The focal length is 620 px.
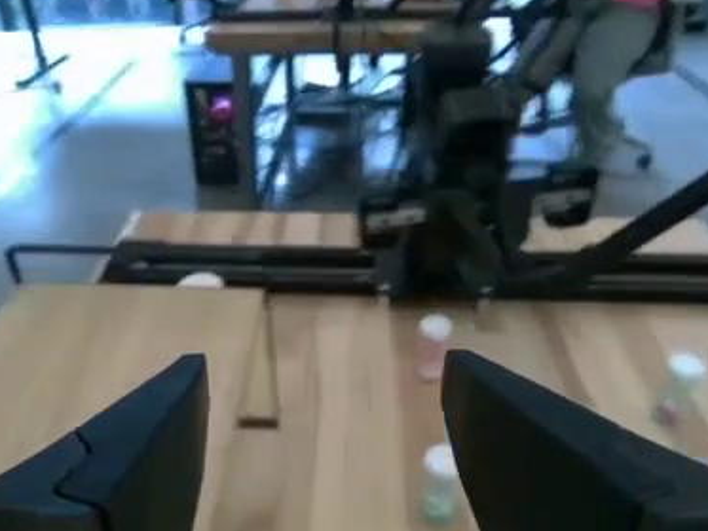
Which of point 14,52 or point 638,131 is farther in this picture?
point 14,52

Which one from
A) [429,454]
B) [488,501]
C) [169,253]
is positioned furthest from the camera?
[169,253]

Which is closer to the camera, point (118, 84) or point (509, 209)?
point (509, 209)

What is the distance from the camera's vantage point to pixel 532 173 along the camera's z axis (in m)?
0.50

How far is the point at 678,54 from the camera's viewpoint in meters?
4.43

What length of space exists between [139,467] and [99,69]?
4.73 metres

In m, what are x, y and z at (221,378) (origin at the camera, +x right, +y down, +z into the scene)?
(-0.085, 0.072, 0.382)

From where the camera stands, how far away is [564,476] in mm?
73

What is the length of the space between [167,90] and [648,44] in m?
2.69

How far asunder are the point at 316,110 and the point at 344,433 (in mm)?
2641

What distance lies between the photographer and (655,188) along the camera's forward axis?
2761 mm

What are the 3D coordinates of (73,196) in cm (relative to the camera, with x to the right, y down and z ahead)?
(-128.3, -31.7, 266.0)

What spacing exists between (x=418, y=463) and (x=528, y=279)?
0.28 m

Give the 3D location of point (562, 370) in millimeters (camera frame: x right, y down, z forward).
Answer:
(196, 101, 618)

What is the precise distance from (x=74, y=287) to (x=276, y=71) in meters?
2.66

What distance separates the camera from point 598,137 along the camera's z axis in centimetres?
263.5

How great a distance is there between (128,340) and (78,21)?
4751mm

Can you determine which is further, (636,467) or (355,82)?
(355,82)

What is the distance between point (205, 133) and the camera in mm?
2563

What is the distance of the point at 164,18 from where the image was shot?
4350mm

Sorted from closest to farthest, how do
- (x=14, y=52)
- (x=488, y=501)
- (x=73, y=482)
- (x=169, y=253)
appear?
1. (x=73, y=482)
2. (x=488, y=501)
3. (x=169, y=253)
4. (x=14, y=52)

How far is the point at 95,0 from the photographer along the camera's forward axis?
14.001 ft

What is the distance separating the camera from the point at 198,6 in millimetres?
4223
